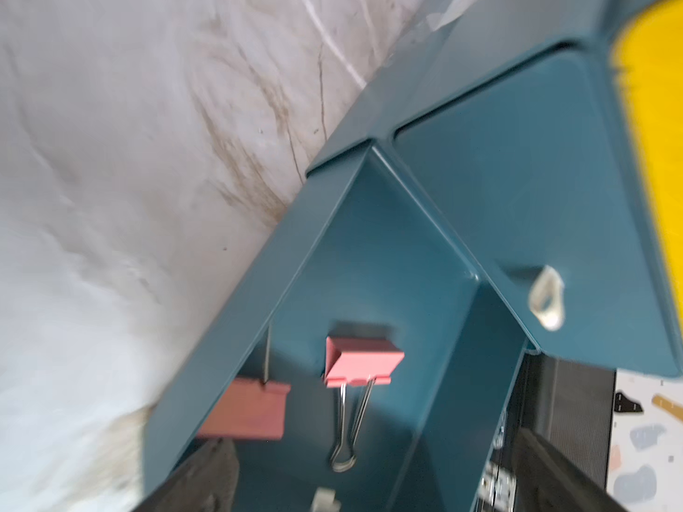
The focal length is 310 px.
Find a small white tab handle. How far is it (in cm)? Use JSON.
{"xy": [547, 290], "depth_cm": 13.6}
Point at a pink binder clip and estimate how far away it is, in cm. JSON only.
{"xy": [360, 362], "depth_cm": 19.1}
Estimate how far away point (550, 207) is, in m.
0.110
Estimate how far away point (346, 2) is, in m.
0.206
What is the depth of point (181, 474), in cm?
7.5
